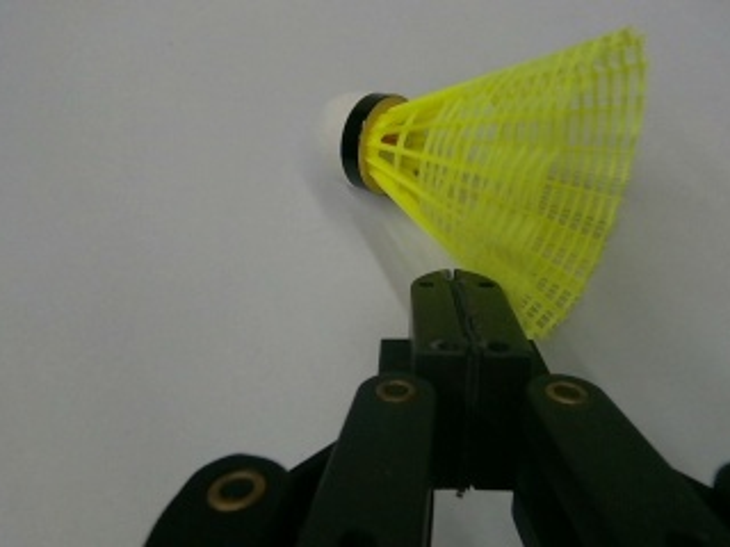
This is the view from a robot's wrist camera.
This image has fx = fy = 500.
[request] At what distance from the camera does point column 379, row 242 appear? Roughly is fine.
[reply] 0.14 m.
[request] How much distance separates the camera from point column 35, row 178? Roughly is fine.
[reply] 0.17 m.
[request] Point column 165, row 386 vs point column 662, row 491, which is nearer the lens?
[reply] Point column 662, row 491.
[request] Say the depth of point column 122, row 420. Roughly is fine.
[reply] 0.14 m.
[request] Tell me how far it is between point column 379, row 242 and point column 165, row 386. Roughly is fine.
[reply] 0.07 m.
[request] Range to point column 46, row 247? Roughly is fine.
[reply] 0.16 m.
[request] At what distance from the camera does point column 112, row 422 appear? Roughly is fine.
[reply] 0.14 m.
